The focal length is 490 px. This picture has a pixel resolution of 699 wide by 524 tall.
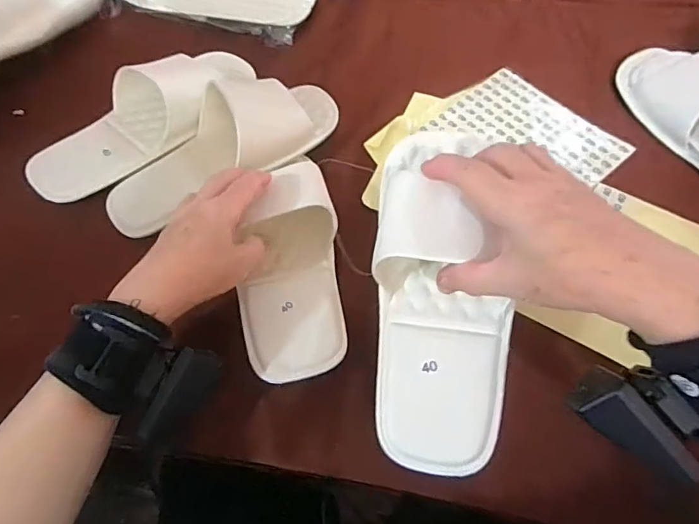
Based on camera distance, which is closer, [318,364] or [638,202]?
[318,364]

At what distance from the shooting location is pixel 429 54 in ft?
1.987

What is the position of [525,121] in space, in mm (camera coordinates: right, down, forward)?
(187, -150, 527)

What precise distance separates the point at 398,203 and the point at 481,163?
0.065 metres

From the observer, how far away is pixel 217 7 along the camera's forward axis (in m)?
0.602

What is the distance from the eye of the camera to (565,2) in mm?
639

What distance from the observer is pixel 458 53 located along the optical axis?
1.990 ft

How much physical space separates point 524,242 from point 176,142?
376 mm

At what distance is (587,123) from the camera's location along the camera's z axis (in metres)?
0.516

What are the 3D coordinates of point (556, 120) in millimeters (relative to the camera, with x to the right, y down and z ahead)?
(219, -150, 526)

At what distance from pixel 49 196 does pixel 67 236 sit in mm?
248

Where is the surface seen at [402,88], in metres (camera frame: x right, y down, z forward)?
(0.062, -0.203, 0.577)

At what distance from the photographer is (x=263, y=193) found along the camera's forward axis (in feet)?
1.370

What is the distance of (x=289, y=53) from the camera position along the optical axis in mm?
580

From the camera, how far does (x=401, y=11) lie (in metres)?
0.635

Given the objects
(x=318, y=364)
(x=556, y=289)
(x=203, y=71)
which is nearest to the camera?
(x=556, y=289)

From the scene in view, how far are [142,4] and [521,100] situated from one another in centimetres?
46.7

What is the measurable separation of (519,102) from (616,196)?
14.7 centimetres

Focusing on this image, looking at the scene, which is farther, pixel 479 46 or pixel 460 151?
pixel 479 46

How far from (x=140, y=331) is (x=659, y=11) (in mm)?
683

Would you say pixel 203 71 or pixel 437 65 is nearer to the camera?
pixel 203 71

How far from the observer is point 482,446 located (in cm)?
32.6

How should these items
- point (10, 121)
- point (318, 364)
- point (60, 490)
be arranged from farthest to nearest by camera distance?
point (10, 121) → point (318, 364) → point (60, 490)
